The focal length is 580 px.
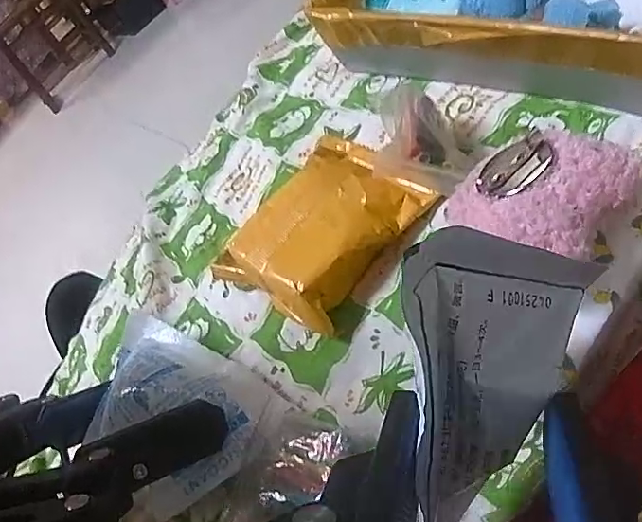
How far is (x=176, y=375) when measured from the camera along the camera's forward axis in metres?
0.211

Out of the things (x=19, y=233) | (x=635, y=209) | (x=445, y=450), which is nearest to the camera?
(x=445, y=450)

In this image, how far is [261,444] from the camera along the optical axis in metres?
0.204

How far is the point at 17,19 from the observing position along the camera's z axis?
2.337 m

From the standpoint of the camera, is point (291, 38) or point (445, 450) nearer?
point (445, 450)

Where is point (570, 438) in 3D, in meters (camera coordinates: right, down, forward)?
(0.042, 0.031, 0.090)

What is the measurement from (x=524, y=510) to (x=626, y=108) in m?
0.154

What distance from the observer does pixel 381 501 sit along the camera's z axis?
0.081 metres

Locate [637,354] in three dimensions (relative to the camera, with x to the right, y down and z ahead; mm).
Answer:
(85, 26, 140)

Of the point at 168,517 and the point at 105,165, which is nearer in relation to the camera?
the point at 168,517

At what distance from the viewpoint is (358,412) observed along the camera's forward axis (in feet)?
0.633

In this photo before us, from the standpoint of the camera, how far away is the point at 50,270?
1606mm

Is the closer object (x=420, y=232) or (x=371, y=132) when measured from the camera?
(x=420, y=232)

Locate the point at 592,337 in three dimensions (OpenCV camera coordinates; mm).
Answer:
(72, 21, 143)

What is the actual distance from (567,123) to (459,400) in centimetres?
14.9

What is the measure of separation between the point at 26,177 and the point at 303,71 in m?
2.269

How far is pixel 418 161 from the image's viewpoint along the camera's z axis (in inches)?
8.10

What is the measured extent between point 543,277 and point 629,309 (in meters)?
0.066

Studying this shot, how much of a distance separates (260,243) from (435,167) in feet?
0.233

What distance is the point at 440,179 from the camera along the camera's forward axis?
0.692 ft

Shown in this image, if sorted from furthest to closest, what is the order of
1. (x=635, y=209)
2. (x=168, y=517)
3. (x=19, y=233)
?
(x=19, y=233) > (x=168, y=517) > (x=635, y=209)

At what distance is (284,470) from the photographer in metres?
0.181

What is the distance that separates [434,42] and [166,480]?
7.81 inches
